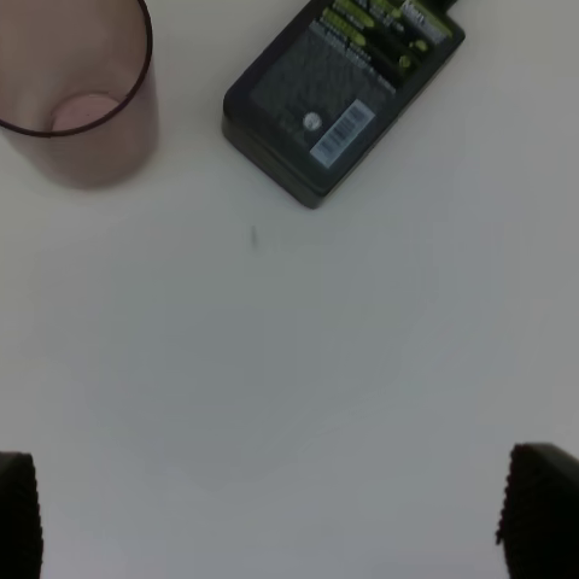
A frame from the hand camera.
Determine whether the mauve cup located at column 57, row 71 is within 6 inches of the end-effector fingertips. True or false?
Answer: false
